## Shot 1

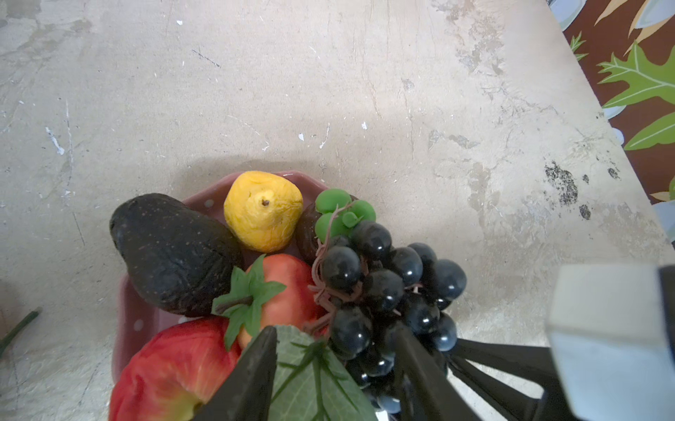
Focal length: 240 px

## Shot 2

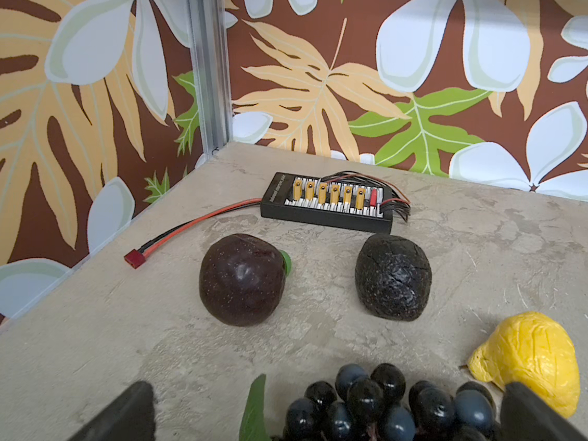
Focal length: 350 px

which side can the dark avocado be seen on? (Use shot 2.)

Right

